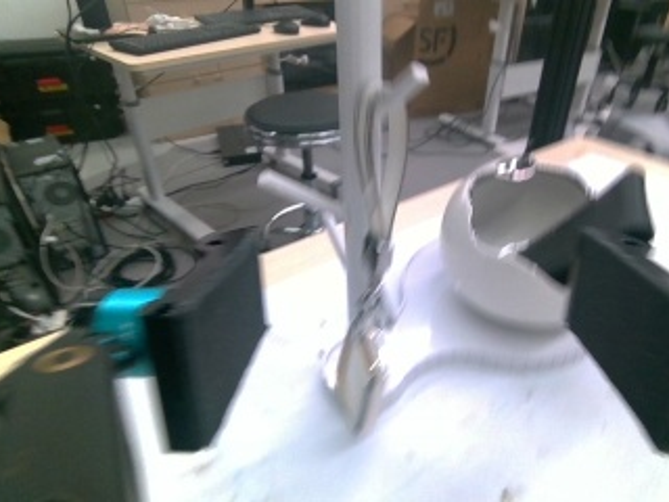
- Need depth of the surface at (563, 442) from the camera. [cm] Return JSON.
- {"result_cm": 27.0}
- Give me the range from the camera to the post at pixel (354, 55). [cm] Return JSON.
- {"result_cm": 20.1}
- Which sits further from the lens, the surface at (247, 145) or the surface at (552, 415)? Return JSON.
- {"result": "surface at (247, 145)"}
